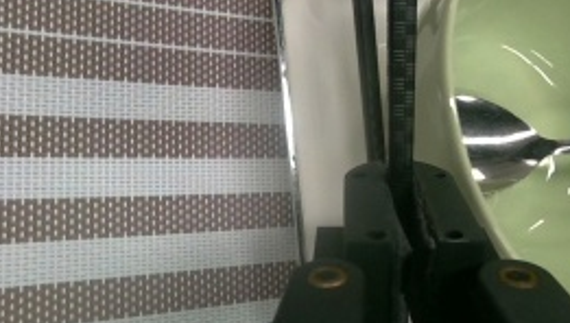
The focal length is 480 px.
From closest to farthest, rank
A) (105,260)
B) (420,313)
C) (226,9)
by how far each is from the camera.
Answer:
1. (420,313)
2. (105,260)
3. (226,9)

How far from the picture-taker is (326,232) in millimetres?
88

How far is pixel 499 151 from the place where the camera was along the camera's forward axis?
5.78 inches

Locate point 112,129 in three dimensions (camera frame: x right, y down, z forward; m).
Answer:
(-0.049, -0.009, 0.144)

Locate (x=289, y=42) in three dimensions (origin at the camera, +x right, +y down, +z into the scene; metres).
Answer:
(0.002, -0.040, 0.163)

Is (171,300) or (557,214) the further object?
(557,214)

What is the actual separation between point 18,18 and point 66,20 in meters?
0.011

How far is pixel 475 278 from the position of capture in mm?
72

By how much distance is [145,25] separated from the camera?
15.1cm

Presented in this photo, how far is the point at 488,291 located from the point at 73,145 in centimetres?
11.8

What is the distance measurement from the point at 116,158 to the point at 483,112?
0.384 feet

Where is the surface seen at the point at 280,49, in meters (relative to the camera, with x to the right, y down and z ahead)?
(-0.001, -0.033, 0.143)

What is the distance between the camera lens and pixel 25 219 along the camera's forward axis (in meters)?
0.135

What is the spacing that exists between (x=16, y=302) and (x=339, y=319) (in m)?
0.104

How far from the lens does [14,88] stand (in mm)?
138

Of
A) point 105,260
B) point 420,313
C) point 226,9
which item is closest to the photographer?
point 420,313

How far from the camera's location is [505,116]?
156 millimetres

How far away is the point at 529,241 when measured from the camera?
0.546 ft

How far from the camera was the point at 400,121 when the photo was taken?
0.092 metres

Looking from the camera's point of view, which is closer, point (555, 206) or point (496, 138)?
point (496, 138)

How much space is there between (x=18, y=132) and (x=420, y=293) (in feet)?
0.374

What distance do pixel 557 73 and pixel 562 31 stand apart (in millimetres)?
17
